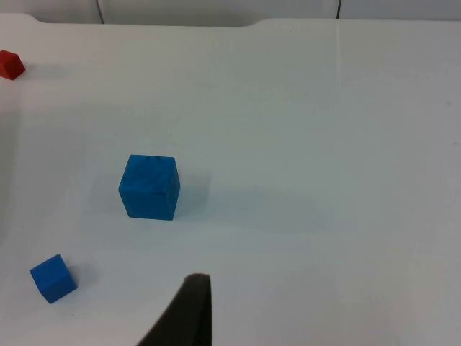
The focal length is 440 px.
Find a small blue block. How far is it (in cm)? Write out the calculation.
Location: (149, 187)
Edges: (147, 217), (151, 156)
Apparent span = sqrt((151 - 147)**2 + (217 - 156)**2) = 61 px
Physical span ~ 6.6 cm
Depth = focal length * physical span / apparent span = 440 * 6.6 / 61 = 47.6 cm
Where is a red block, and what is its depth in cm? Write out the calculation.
Location: (11, 68)
Edges: (12, 52), (12, 79)
Apparent span = 79 - 52 = 27 px
Physical span ~ 3.8 cm
Depth = focal length * physical span / apparent span = 440 * 3.8 / 27 = 61.9 cm
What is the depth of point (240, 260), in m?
0.44
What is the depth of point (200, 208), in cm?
48.1
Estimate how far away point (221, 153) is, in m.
0.53
